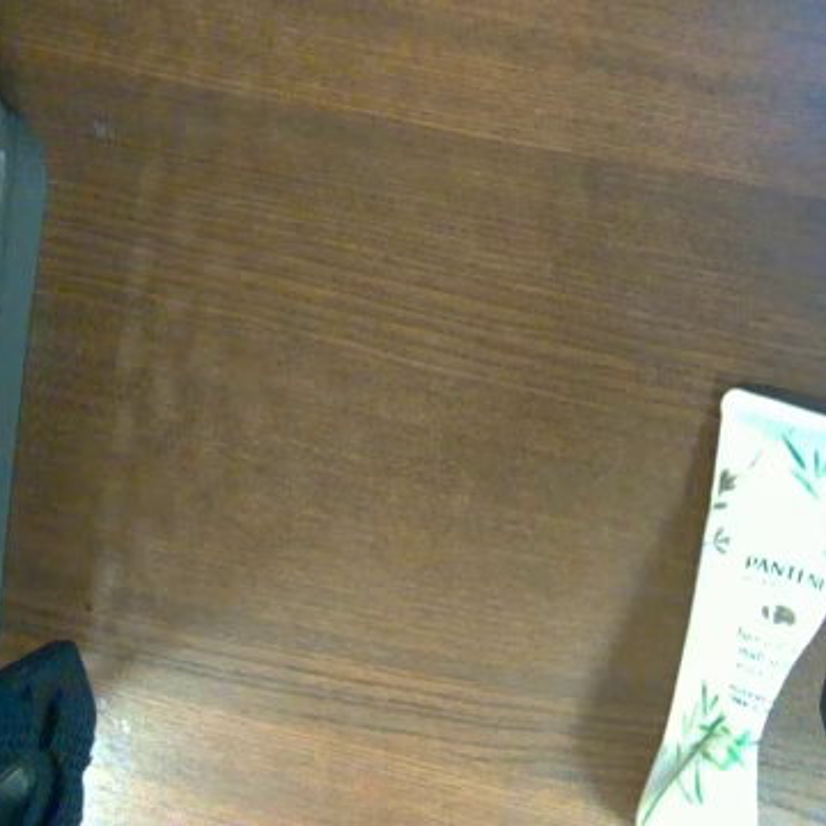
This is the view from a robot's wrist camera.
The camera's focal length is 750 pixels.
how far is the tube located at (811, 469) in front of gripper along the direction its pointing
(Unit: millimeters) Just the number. 185
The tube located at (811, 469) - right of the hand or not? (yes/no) Yes
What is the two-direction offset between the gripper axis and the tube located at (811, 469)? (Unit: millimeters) 138 right, 77 down
